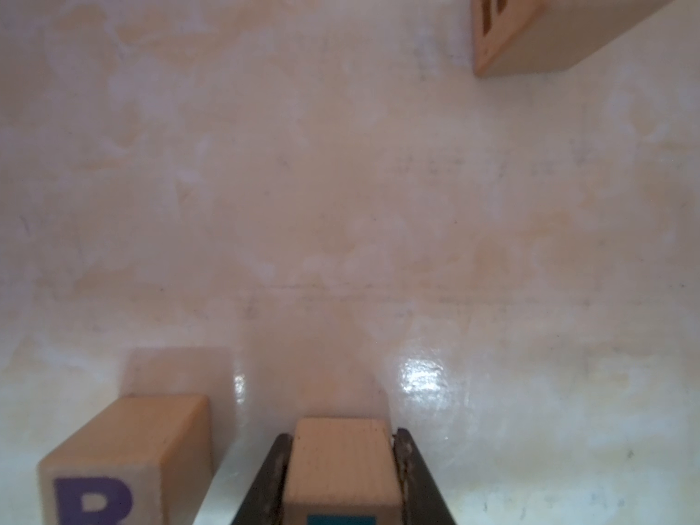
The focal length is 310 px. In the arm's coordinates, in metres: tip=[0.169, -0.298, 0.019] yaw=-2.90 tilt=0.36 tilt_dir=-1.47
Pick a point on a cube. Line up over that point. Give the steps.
Cube: at (341, 502)
Going straight down, the gripper lands at: (335, 446)
Error right in the image ≈ 0.000 m
Error up in the image ≈ 0.005 m, ignoring height (the point only appears below the landing spot because of the viewpoint)
Image right, in the arm's axes = (cos(yaw), sin(yaw)) = (cos(-2.90), sin(-2.90)) = (-0.971, -0.239)
Image up, in the arm's axes = (-sin(yaw), cos(yaw)) = (0.239, -0.971)
Move = error right * image right + error up * image up = 0.000 * (-0.971, -0.239) + 0.005 * (0.239, -0.971) = (0.001, -0.005) m
New position = tip + move = (0.169, -0.298) + (0.001, -0.005) = (0.170, -0.303) m
Length of the move = sqrt(0.001^2 + (-0.005)^2) = 0.005 m
Lined up already (within 0.02 m)? 0.005 < 0.02, so yes
